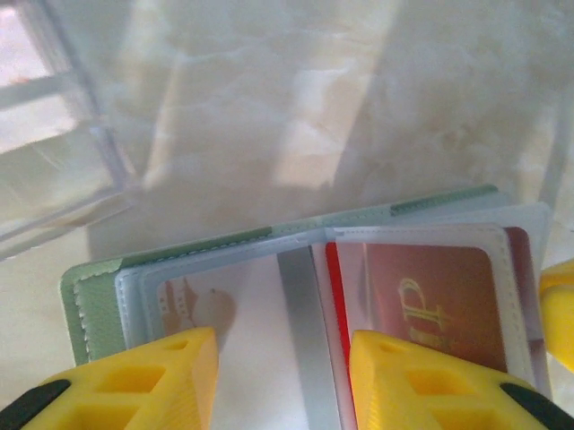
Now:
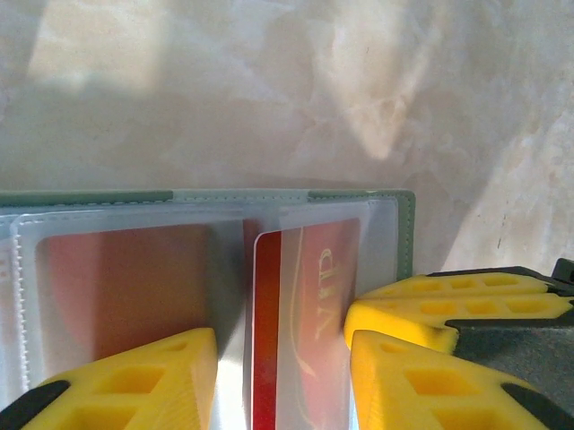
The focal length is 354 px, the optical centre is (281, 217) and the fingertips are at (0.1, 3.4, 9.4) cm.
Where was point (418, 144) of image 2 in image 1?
[487, 168]
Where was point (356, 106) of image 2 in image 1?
[416, 143]
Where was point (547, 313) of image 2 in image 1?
out of view
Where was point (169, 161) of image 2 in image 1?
[254, 216]
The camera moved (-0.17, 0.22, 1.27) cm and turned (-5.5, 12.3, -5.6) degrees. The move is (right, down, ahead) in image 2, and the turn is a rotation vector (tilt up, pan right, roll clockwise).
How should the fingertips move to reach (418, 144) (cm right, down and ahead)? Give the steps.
In image 1: (487, 168)
Lens distortion: small, but the shift is too small to rely on once the turn is undone
Depth ≈ 15.2 cm
Right of the camera = (x - centre x) · depth / focal length = (418 - 281) · 15.2 / 354 = 5.9 cm
Down from the camera = (y - centre y) · depth / focal length = (144 - 217) · 15.2 / 354 = -3.1 cm
From the fingertips = (right, down, depth) - fingertips = (5.9, -3.1, 15.2) - (0.1, 3.4, 9.4) = (5.8, -6.5, 5.8) cm
Between the fingers? no
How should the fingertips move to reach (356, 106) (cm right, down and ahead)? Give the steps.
In image 1: (416, 143)
Lens distortion: small
Without the rotation = (416, 143) rotated by (5.5, -12.3, 5.6) degrees = (344, 122)
Parallax in y = 122 - 106 = 16 px
Pixels from centre = 122 - 217 = -95 px
Depth = (focal length · move down - pixels from centre · move ahead) / parallax = (354 · 0.22 - (-95) · 1.27) / 16 = (77.88 - (-120.65)) / 16 = 198.53 / 16 = 12.4 cm
Right of the camera = (x - centre x) · depth / focal length = (356 - 281) · 12.4 / 354 = 2.6 cm
Down from the camera = (y - centre y) · depth / focal length = (106 - 217) · 12.4 / 354 = -3.9 cm
From the fingertips = (right, down, depth) - fingertips = (2.6, -3.9, 12.4) - (0.1, 3.4, 9.4) = (2.5, -7.3, 3.0) cm
Between the fingers? no
